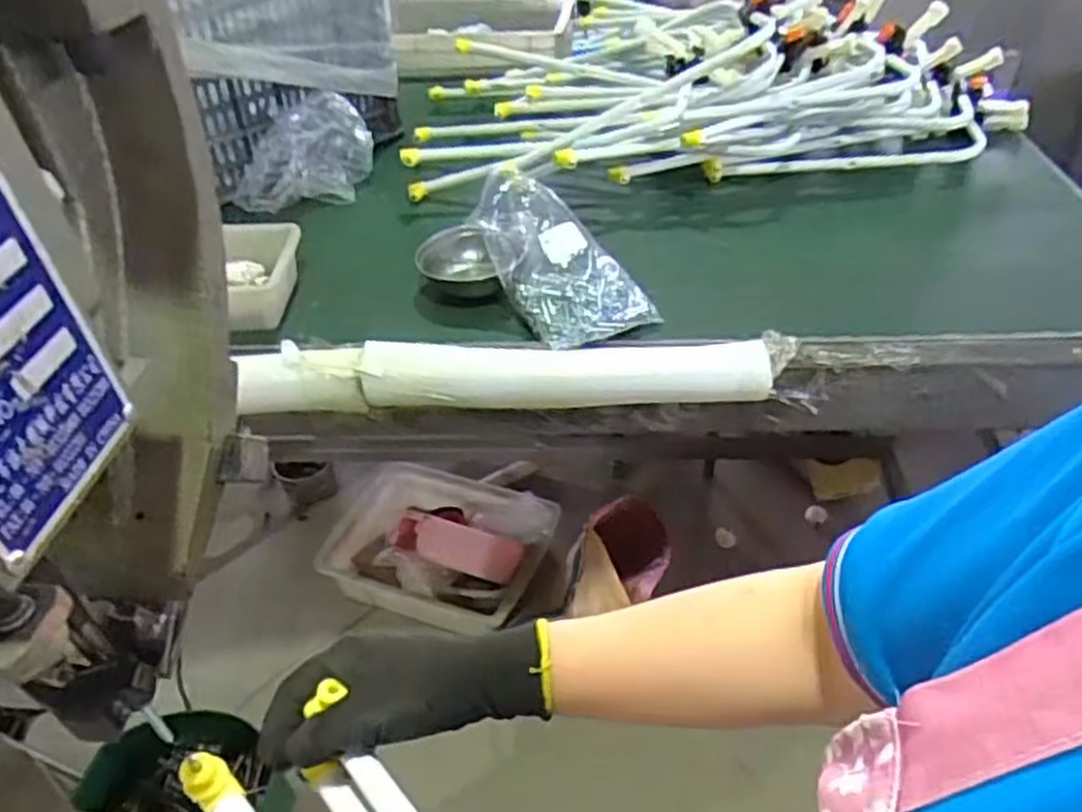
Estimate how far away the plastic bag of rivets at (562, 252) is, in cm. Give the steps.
Edges: (489, 178), (628, 332)
Actual size ≈ 26.8 cm
Size in the image = √((628 − 489)² + (332 − 178)²) = 207 px
Focal length ≈ 770 px
Distance from the camera = focal length × actual size ÷ size in the image = 770 × 26.8 ÷ 207 = 99.7 cm
